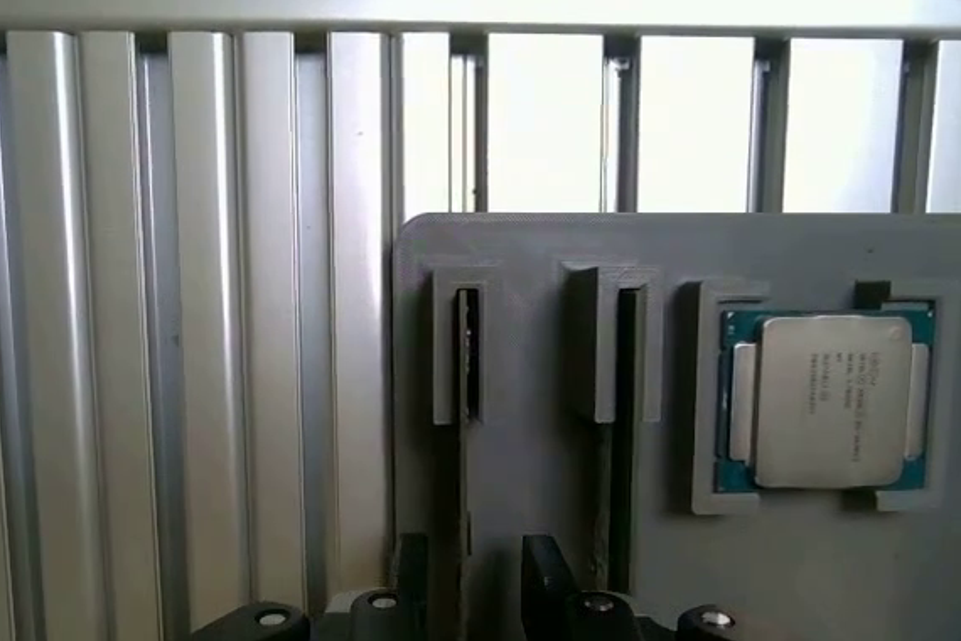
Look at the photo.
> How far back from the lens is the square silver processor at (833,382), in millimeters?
159
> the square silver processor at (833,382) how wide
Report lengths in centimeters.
3.8
